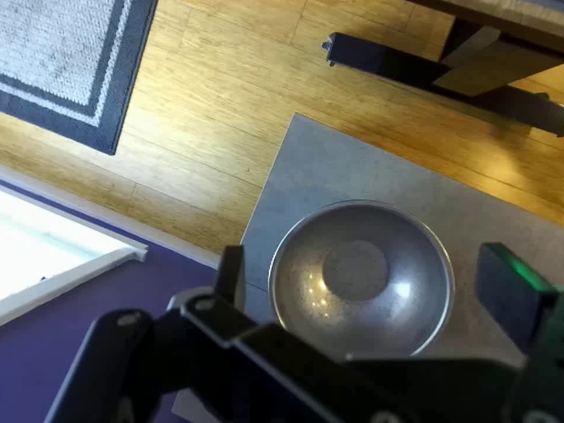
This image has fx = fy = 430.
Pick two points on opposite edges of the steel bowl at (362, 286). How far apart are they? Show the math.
True size ≈ 19.7 cm
Opposite edges: (268, 281), (453, 277)
Size in pixels = √((453 − 268)² + (281 − 277)²) = 185 px
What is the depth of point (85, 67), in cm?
139.5
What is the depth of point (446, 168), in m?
1.294
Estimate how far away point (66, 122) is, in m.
1.436
